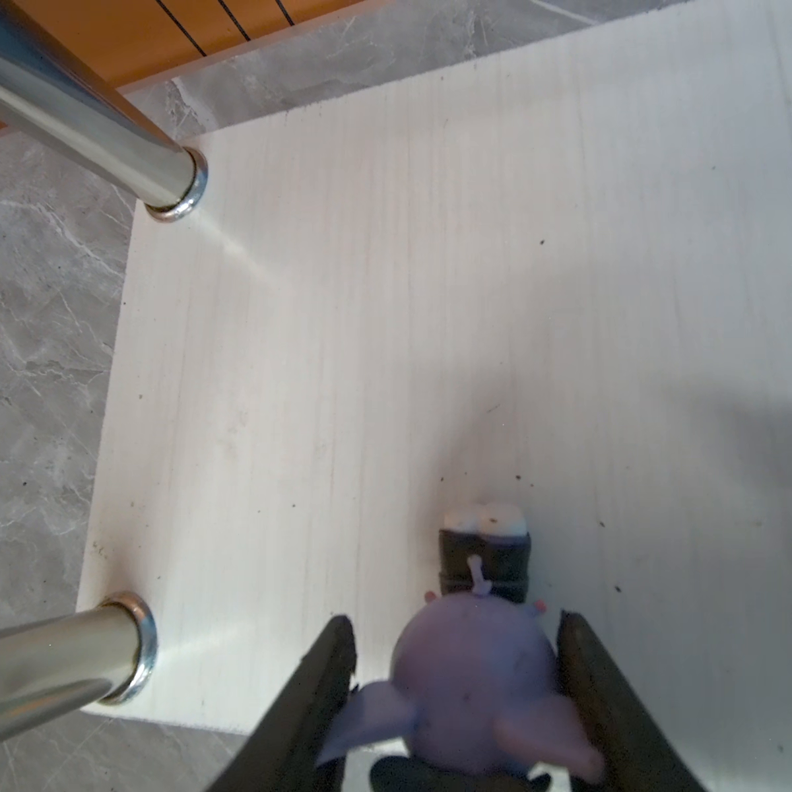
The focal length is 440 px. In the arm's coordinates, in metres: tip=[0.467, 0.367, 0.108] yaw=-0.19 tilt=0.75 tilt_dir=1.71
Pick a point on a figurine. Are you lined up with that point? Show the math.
Figurine: pixel (478, 678)
Where the gripper would land, going straight down: (450, 637)
Gap right in the image ≈ 0.009 m
Gap up in the image ≈ -0.003 m
Image right, in the arm's axes = (cos(yaw), sin(yaw)) = (cos(-0.19), sin(-0.19)) = (0.982, -0.189)
Image up, in the arm's axes = (-sin(yaw), cos(yaw)) = (0.189, 0.982)
Move = gap right × image right + gap up × image up = 0.009 × (0.982, -0.189) + (-0.003) × (0.189, 0.982) = (0.008, -0.005) m
Goal = tip + move = (0.467, 0.367) + (0.008, -0.005) = (0.475, 0.362) m
Distance to move = √(0.008² + (-0.005)²) = 0.009 m
Lined up (within 0.02 m)? 0.009 < 0.02, so yes
